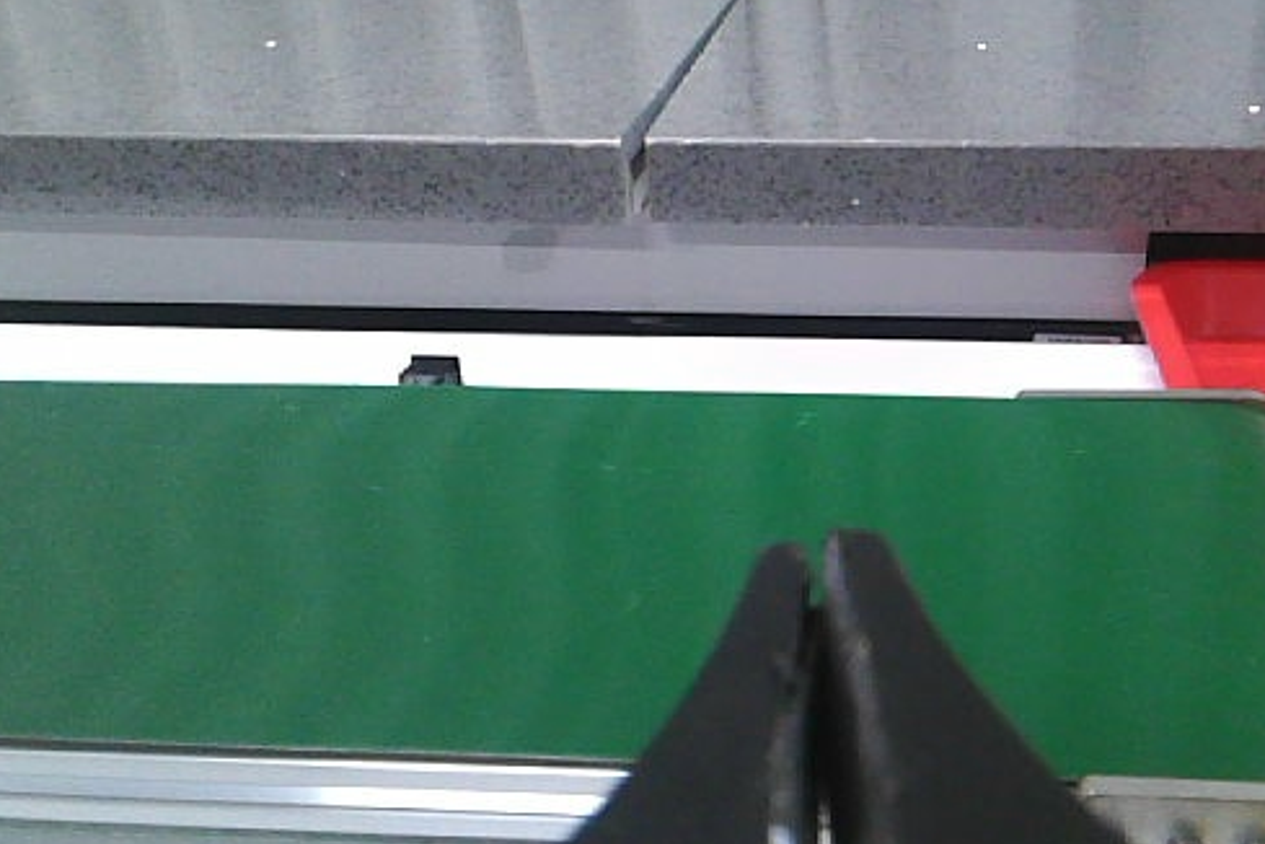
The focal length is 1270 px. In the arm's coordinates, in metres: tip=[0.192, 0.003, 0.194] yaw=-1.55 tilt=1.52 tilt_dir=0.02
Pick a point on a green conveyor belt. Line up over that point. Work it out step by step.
Green conveyor belt: at (412, 568)
Going straight down, the gripper lands: below the image
Gap right in the image ~ -0.107 m
Gap up in the image ~ 0.170 m
Image right, in the arm's axes = (cos(yaw), sin(yaw)) = (cos(-1.55), sin(-1.55)) = (0.021, -1.000)
Image up, in the arm's axes = (-sin(yaw), cos(yaw)) = (1.000, 0.021)
Move = gap right * image right + gap up * image up = -0.107 * (0.021, -1.000) + 0.170 * (1.000, 0.021) = (0.168, 0.111) m
Goal = tip + move = (0.192, 0.003) + (0.168, 0.111) = (0.360, 0.114) m
Distance to move = sqrt(0.168**2 + 0.111**2) = 0.201 m
Lined up to begin with (within 0.02 m)? 0.201 >= 0.02, so no
